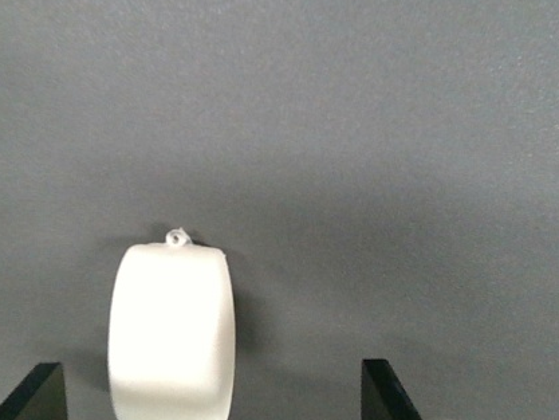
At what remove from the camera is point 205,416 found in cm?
15.7

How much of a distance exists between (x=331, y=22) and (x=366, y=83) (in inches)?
0.90

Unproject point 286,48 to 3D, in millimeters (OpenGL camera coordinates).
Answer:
(2, 52, -168)

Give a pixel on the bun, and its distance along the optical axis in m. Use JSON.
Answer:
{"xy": [172, 338], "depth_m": 0.150}

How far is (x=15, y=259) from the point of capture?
0.18 m

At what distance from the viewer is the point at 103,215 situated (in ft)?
0.59

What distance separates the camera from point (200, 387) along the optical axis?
0.501 feet

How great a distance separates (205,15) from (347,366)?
13.5cm

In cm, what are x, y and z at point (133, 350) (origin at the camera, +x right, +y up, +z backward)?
(-4.2, -4.1, -14.9)

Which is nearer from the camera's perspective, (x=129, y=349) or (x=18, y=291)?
(x=129, y=349)

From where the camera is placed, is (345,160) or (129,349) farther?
(345,160)

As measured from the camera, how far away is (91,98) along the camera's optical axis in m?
0.17

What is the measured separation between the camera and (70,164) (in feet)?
0.57

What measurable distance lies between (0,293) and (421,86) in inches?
6.50

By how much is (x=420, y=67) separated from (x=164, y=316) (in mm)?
113

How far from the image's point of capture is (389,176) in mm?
180

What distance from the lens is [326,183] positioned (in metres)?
0.18

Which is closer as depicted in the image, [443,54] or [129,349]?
[129,349]
